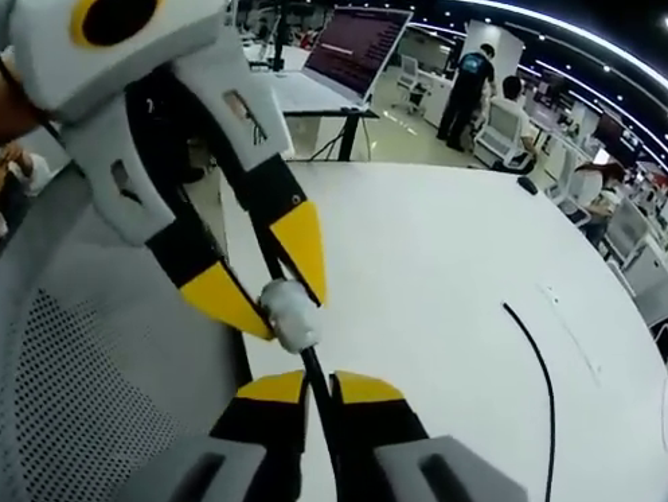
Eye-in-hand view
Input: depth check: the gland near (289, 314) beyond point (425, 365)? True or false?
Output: false
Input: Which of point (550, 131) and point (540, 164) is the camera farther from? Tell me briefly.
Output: My answer is point (540, 164).
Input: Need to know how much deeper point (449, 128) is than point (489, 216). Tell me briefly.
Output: My estimate is 2.76 meters.
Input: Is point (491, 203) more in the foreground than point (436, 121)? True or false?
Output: true
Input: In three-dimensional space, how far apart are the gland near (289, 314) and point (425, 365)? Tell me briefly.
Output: approx 0.28 meters
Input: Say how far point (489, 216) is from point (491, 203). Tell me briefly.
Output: Roughly 0.08 meters in a straight line.
